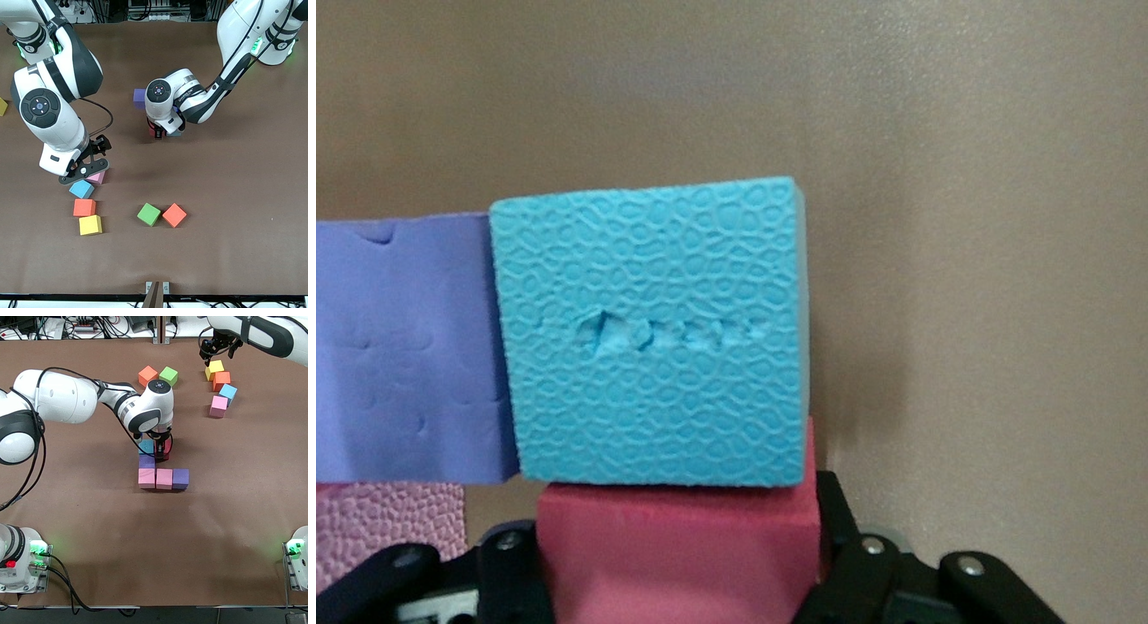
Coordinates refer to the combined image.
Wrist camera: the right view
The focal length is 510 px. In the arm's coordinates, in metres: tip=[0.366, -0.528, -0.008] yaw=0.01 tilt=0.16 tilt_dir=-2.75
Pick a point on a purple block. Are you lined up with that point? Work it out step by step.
Purple block: at (399, 346)
Spot straight below the gripper: (705, 508)
Gap right in the picture ~ -0.052 m
Gap up in the picture ~ 0.066 m
Picture right, in the arm's axes = (cos(yaw), sin(yaw)) = (cos(0.01), sin(0.01)) = (1.000, 0.010)
Picture up, in the arm's axes = (-sin(yaw), cos(yaw)) = (-0.010, 1.000)
Move = gap right * picture right + gap up * picture up = -0.052 * (1.000, 0.010) + 0.066 * (-0.010, 1.000) = (-0.053, 0.065) m
Target = tip + move = (0.366, -0.528) + (-0.053, 0.065) = (0.313, -0.463) m
Length of the move = sqrt((-0.053)**2 + 0.065**2) = 0.084 m
Lined up (within 0.02 m)? 0.084 >= 0.02, so no
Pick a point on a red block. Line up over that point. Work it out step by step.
Red block: at (682, 548)
Spot straight below the gripper: (705, 508)
Gap right in the picture ~ 0.008 m (measured parallel to the ground, though from here the point appears left of the landing spot)
Gap up in the picture ~ 0.024 m (measured parallel to the ground, though from here the point appears below the landing spot)
Picture right, in the arm's axes = (cos(yaw), sin(yaw)) = (cos(0.01), sin(0.01)) = (1.000, 0.010)
Picture up, in the arm's axes = (-sin(yaw), cos(yaw)) = (-0.010, 1.000)
Move = gap right * picture right + gap up * picture up = 0.008 * (1.000, 0.010) + 0.024 * (-0.010, 1.000) = (0.008, 0.024) m
Target = tip + move = (0.366, -0.528) + (0.008, 0.024) = (0.374, -0.504) m
Length of the move = sqrt(0.008**2 + 0.024**2) = 0.025 m
Lined up before moving (within 0.02 m)? 0.025 >= 0.02, so no
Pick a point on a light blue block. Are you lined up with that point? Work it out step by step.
Light blue block: at (652, 346)
Spot straight below the gripper: (705, 508)
Gap right in the picture ~ 0.005 m (measured parallel to the ground, though from here the point appears left of the landing spot)
Gap up in the picture ~ 0.066 m
Picture right, in the arm's axes = (cos(yaw), sin(yaw)) = (cos(0.01), sin(0.01)) = (1.000, 0.010)
Picture up, in the arm's axes = (-sin(yaw), cos(yaw)) = (-0.010, 1.000)
Move = gap right * picture right + gap up * picture up = 0.005 * (1.000, 0.010) + 0.066 * (-0.010, 1.000) = (0.004, 0.066) m
Target = tip + move = (0.366, -0.528) + (0.004, 0.066) = (0.370, -0.462) m
Length of the move = sqrt(0.004**2 + 0.066**2) = 0.066 m
Lined up (within 0.02 m)? 0.066 >= 0.02, so no
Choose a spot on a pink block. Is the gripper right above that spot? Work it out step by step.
Pink block: at (388, 514)
Spot straight below the gripper: (705, 508)
Gap right in the picture ~ -0.089 m
Gap up in the picture ~ 0.009 m
Picture right, in the arm's axes = (cos(yaw), sin(yaw)) = (cos(0.01), sin(0.01)) = (1.000, 0.010)
Picture up, in the arm's axes = (-sin(yaw), cos(yaw)) = (-0.010, 1.000)
Move = gap right * picture right + gap up * picture up = -0.089 * (1.000, 0.010) + 0.009 * (-0.010, 1.000) = (-0.089, 0.008) m
Target = tip + move = (0.366, -0.528) + (-0.089, 0.008) = (0.277, -0.520) m
Length of the move = sqrt((-0.089)**2 + 0.008**2) = 0.089 m
Lined up (within 0.02 m)? 0.089 >= 0.02, so no
